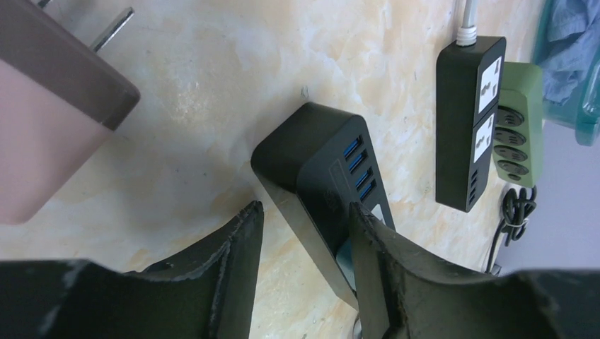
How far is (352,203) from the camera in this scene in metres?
0.141

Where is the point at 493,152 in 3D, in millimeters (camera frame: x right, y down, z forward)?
(249, -22, 400)

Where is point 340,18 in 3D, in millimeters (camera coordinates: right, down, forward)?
(18, -76, 153)

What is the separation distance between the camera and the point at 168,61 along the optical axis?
10.6 centimetres

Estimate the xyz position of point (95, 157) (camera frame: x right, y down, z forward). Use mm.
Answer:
(-69, -4, 100)

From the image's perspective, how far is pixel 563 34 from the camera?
37.5cm

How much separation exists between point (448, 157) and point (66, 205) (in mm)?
270

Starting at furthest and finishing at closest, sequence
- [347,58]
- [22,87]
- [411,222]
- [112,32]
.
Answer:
[411,222]
[347,58]
[112,32]
[22,87]

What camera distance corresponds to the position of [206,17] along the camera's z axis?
0.360ft

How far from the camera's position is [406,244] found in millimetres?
95

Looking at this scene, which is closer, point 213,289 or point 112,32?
point 213,289

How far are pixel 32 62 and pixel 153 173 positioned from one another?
0.184 ft

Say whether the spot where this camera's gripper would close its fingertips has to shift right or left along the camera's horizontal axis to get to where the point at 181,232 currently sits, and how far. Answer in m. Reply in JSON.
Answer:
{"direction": "left", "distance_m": 0.052}

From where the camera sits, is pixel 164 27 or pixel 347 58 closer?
pixel 164 27

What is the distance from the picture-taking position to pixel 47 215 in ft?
0.313

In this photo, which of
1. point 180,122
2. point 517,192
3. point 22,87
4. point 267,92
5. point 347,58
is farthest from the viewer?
point 517,192

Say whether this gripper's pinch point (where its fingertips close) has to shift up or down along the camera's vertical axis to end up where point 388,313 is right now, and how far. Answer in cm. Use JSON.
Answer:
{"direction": "down", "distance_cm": 1.8}

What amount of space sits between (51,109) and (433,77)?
0.770 feet

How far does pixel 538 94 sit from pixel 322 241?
0.268 meters

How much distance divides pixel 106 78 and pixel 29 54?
14 mm

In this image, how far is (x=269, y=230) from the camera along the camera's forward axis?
164 millimetres

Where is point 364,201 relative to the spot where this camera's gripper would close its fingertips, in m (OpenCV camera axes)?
(0.031, -0.003, 0.011)

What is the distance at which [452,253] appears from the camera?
414mm

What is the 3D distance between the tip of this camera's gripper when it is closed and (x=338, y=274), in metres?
0.047

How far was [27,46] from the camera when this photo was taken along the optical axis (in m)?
0.062

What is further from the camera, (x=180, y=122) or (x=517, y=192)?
(x=517, y=192)

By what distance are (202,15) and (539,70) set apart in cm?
28.8
